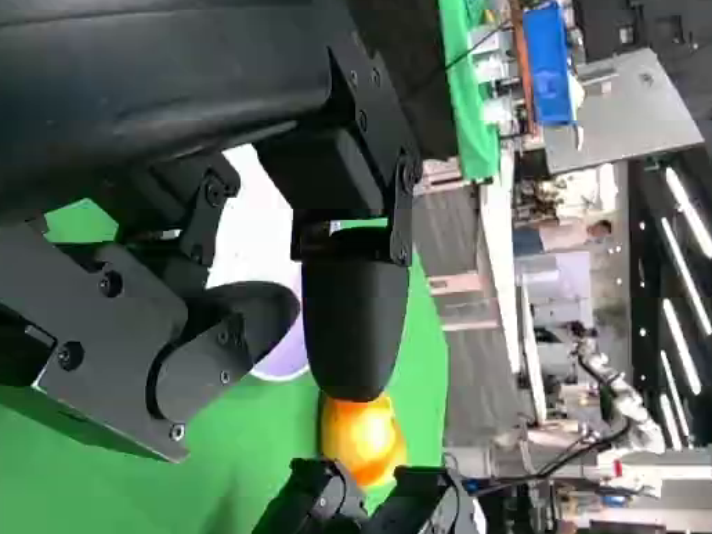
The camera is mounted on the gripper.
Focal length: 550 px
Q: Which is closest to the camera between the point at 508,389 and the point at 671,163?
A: The point at 508,389 is nearer the lens.
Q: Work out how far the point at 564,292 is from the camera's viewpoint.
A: Roughly 20.2 feet from the viewpoint.
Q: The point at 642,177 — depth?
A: 18.6 feet from the camera.
